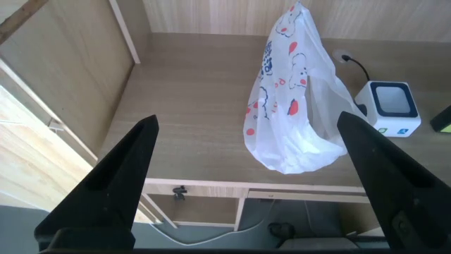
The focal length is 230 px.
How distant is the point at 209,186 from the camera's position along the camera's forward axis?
0.469m

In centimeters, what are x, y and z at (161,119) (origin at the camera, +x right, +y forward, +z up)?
(-14.4, 54.1, 2.8)

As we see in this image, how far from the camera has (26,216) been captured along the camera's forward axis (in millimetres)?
1121

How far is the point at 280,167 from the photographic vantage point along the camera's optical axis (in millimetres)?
441

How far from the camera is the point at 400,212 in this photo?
81mm

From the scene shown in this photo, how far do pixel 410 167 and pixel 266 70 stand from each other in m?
0.436

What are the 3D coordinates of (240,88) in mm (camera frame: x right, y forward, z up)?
(42, 600, 112)

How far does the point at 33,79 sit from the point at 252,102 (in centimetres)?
38.6

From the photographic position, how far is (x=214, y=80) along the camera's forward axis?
614 millimetres

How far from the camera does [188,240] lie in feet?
3.440

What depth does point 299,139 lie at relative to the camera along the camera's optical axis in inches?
15.79

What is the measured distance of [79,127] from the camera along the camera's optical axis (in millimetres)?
464

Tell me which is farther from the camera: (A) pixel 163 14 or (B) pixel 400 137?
(A) pixel 163 14

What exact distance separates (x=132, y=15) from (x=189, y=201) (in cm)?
74.9

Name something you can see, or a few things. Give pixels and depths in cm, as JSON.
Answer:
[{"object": "white translucent shopping bag", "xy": [296, 99], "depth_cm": 40.5}, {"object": "white scanner", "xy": [391, 106], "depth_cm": 49.9}]

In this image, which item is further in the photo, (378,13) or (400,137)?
(378,13)

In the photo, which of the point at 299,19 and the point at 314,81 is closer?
the point at 299,19

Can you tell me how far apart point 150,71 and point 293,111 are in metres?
0.409
